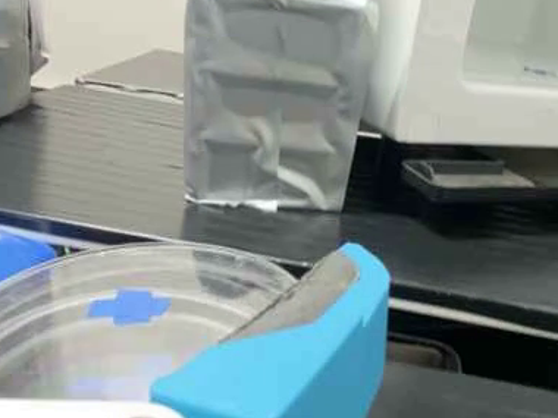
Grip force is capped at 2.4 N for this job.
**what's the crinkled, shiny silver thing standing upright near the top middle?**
It looks like a foil pouch.

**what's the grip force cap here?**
The grip force cap is 2.4 N.

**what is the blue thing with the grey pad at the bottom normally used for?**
Gripping objects

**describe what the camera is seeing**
A blue gripper finger with a grey pad is next to a clear round plastic piece marked with blue tape, with a silver pouch and part of a white appliance on a dark surface behind.

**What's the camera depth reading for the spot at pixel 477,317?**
About 28.0 centimeters.

